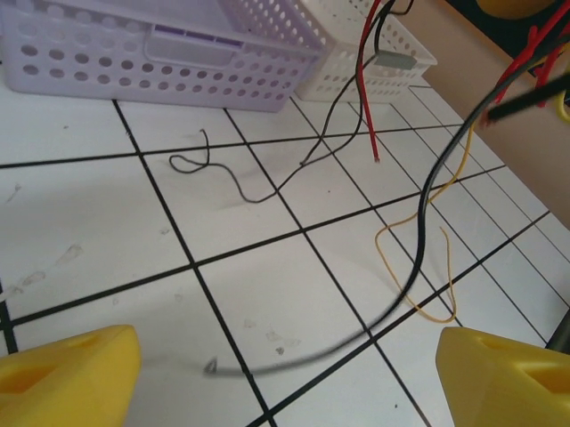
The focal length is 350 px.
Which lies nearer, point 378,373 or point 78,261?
point 78,261

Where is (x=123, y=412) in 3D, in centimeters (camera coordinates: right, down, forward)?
(-4.0, 4.9, 8.7)

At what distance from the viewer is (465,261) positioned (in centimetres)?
37.4

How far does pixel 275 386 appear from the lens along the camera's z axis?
20.8cm

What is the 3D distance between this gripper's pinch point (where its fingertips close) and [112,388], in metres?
0.043

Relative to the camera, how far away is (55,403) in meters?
0.062

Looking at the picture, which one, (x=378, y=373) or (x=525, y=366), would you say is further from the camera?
(x=378, y=373)

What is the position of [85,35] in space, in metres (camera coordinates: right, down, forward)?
(-0.130, -0.118, 0.228)

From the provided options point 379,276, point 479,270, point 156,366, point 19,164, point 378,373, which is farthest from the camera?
point 479,270

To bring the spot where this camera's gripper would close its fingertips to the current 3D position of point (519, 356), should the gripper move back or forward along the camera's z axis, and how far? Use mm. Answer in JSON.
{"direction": "back", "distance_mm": 20}

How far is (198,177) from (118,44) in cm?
10.7

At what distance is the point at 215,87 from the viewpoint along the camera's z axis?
0.311 m

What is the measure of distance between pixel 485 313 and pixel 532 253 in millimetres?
179

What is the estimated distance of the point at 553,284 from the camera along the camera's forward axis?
43.1 centimetres

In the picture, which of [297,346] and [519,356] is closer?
[519,356]

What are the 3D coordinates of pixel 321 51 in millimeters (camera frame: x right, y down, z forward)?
(34, -149, 317)

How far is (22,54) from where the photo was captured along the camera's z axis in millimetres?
225

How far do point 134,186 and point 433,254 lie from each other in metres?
0.285

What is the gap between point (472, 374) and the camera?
7.9 cm

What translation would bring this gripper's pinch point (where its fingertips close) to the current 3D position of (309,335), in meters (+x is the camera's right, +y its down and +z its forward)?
(0.016, 0.047, 0.144)

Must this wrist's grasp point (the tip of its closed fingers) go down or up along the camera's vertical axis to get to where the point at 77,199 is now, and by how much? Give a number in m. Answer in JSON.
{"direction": "up", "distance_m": 0.044}

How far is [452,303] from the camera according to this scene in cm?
32.3

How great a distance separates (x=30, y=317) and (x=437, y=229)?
0.365 meters

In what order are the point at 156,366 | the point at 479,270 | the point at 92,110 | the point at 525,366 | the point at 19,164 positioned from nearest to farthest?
the point at 525,366 → the point at 156,366 → the point at 19,164 → the point at 92,110 → the point at 479,270

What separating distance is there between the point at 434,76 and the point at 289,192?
572 millimetres

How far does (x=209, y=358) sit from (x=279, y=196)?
150 mm

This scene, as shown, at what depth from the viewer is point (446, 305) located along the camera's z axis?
0.319m
